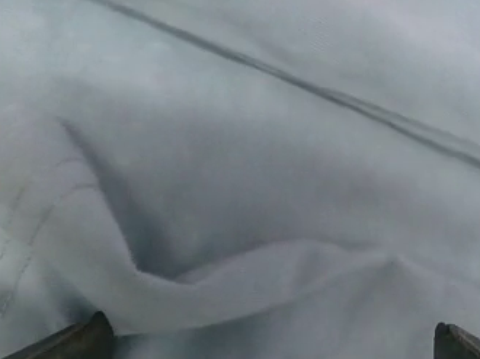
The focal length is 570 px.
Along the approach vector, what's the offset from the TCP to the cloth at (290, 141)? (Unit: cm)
Something like 4.0 centimeters.
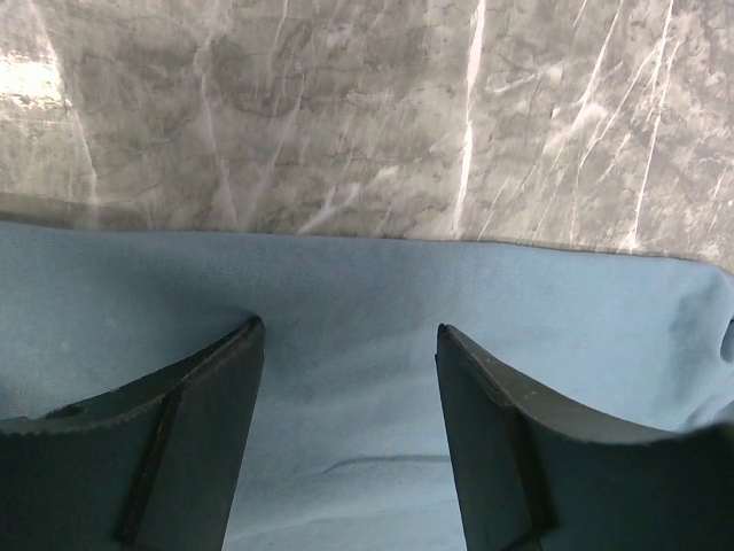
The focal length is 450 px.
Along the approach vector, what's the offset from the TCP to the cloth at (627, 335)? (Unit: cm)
Something like 5.3 centimeters.
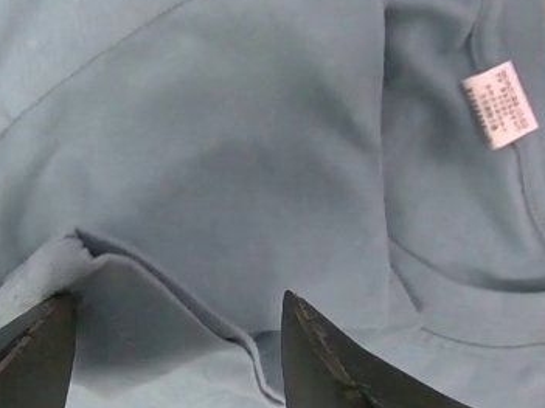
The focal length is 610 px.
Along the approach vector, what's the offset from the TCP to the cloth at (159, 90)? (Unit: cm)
Something like 7.9 centimeters.
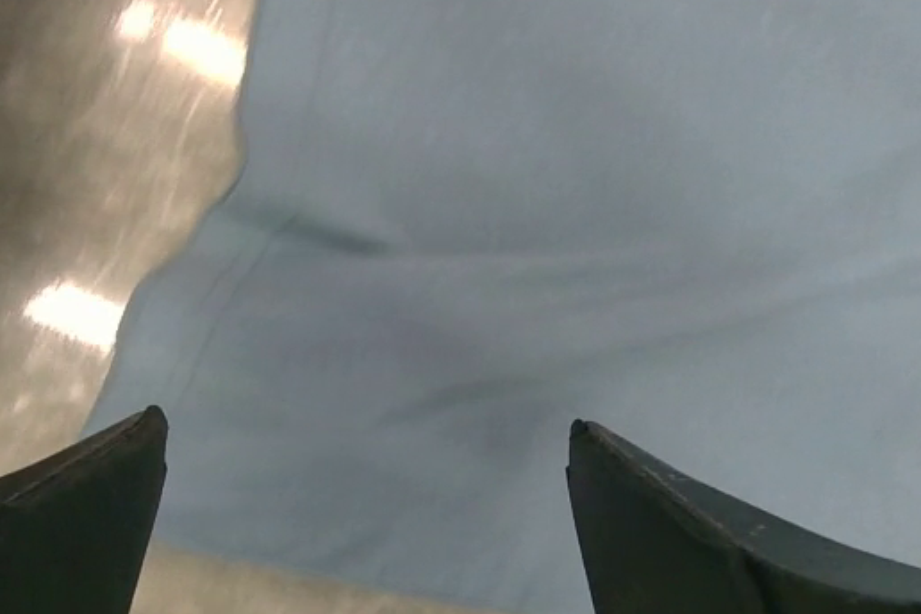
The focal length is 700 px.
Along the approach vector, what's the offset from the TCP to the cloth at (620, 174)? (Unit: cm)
Something like 14.0 centimeters.
